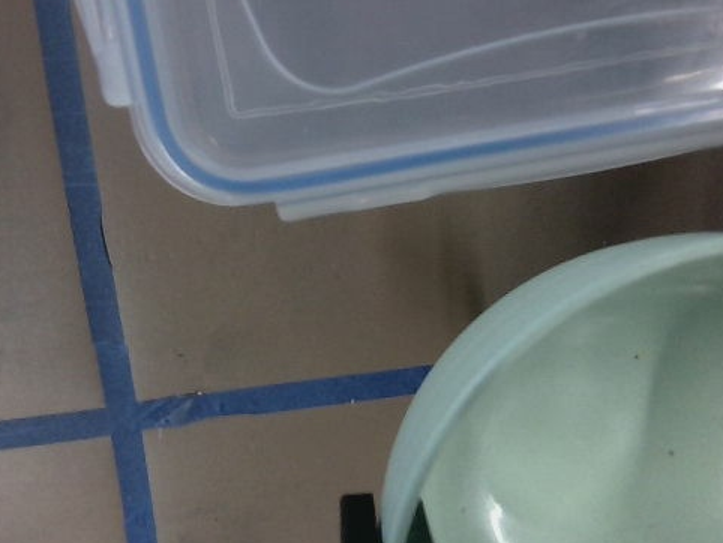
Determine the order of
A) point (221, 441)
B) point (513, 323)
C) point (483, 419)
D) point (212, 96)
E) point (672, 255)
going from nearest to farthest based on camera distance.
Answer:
point (672, 255) → point (513, 323) → point (483, 419) → point (212, 96) → point (221, 441)

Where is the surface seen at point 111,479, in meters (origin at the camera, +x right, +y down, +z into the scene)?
(-0.084, 0.070, 0.231)

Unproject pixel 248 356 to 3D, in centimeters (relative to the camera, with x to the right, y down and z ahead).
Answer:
(-3.8, 2.8, 23.1)

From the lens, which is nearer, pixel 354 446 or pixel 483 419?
pixel 483 419

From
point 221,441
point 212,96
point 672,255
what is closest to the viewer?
point 672,255

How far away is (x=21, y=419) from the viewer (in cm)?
22.2

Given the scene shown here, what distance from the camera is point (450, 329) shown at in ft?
0.788

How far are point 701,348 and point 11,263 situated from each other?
0.640 ft

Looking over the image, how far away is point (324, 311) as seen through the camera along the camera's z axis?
0.232 metres

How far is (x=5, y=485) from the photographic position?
22.5 centimetres

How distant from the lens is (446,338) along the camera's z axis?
0.789 ft

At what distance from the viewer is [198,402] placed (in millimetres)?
231

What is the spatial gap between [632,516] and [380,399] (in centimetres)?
8.8

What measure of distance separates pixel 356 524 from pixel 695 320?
0.090 meters

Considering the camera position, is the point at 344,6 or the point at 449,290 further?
the point at 449,290

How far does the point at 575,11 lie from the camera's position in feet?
0.742

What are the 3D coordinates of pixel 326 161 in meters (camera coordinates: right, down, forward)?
(-0.007, -0.023, 0.147)

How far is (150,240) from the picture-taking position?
0.717 ft

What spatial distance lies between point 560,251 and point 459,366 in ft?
0.346

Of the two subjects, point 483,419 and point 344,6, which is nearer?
point 483,419

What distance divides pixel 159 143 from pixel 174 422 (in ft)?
0.394

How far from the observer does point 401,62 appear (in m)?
0.220

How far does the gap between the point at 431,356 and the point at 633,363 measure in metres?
0.081
